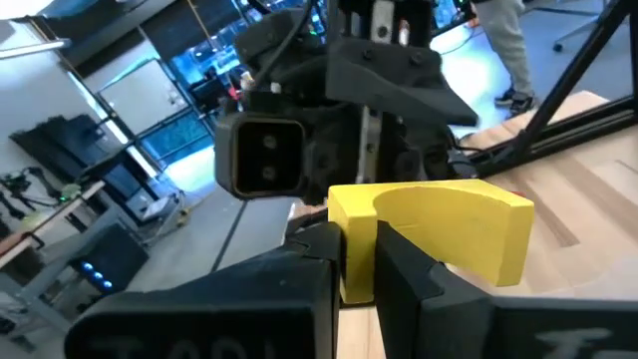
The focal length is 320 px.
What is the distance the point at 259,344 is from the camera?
0.036m

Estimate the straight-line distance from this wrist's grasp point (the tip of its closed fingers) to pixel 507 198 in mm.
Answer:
58

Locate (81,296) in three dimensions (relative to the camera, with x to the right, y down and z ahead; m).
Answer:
(-2.277, 1.076, 3.019)

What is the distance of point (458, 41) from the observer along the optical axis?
4337 mm

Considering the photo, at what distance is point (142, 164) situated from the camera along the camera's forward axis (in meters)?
4.652

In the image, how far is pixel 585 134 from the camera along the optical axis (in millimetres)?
587

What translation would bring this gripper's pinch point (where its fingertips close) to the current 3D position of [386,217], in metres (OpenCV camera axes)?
(0.014, -0.006, 0.011)

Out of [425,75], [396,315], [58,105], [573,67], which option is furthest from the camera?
[58,105]

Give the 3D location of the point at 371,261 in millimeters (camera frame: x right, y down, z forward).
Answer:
(15, 24, 100)

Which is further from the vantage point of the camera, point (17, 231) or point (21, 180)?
point (21, 180)

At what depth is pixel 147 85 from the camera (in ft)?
14.633

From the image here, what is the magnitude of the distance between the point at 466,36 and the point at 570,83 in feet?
14.740

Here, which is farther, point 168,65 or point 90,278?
point 168,65

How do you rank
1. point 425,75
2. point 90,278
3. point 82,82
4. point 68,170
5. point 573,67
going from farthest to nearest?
point 82,82, point 68,170, point 90,278, point 573,67, point 425,75

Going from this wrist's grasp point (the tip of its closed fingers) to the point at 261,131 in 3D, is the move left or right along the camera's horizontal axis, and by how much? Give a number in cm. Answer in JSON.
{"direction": "left", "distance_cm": 4.5}

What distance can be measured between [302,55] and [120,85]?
519.8 centimetres

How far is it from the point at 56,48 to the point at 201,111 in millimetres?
2011

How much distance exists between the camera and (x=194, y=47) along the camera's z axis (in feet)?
14.460

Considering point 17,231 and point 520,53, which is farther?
point 17,231

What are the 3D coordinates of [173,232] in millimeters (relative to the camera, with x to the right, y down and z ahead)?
(-1656, 559, 3595)

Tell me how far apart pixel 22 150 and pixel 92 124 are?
78.6 cm

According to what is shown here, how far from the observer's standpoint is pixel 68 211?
2886 mm

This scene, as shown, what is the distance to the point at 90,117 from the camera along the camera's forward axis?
431.3 centimetres

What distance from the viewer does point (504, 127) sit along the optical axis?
74.3cm

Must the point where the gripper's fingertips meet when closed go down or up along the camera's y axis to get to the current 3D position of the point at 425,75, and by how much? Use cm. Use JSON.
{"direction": "up", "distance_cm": 7.5}

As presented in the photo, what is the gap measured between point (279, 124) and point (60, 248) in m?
3.729

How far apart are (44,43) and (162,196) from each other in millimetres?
2453
